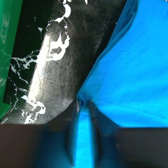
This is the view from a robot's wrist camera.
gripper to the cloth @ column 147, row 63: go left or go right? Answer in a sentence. The side of the gripper that the cloth @ column 147, row 63 is on is the right.
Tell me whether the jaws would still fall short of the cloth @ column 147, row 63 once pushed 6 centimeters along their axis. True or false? false
